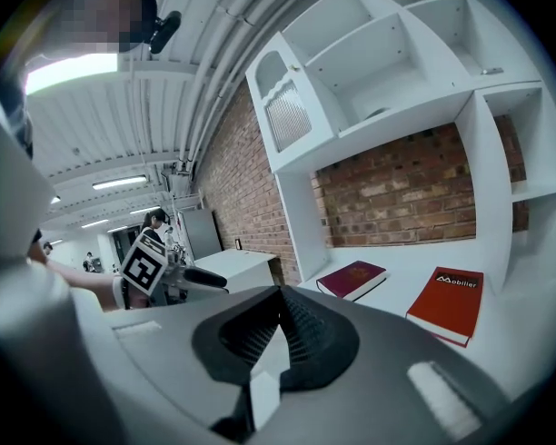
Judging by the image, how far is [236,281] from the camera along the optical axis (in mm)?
944

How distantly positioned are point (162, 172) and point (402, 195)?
149.80 inches

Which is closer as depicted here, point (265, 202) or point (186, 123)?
point (265, 202)

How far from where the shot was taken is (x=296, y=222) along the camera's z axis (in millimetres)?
595

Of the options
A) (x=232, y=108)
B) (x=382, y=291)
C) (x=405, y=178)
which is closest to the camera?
(x=382, y=291)

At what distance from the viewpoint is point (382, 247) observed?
50.2 cm

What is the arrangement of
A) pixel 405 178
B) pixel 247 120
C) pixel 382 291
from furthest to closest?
1. pixel 247 120
2. pixel 405 178
3. pixel 382 291

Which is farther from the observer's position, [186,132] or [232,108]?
[186,132]

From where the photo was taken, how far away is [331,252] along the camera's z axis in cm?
70.9

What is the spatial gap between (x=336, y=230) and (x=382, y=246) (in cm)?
26.5

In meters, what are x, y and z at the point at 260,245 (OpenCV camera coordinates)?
(-0.178, 0.234, 1.371)

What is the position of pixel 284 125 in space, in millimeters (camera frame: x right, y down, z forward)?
(24, -368, 457)

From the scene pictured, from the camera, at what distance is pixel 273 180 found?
1.01 meters

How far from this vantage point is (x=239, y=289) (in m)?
0.95

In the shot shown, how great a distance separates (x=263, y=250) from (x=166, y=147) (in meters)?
2.63

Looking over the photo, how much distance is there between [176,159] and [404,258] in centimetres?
337.2

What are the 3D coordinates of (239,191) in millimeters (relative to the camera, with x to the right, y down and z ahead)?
(-418, -338, 1439)

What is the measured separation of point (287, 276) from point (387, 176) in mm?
1037

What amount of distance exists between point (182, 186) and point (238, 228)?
277.9 centimetres

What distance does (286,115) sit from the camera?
1.437ft

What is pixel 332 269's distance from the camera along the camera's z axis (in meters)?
0.63

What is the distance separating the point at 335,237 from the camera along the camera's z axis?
74.6 centimetres

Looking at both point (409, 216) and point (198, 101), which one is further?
point (198, 101)
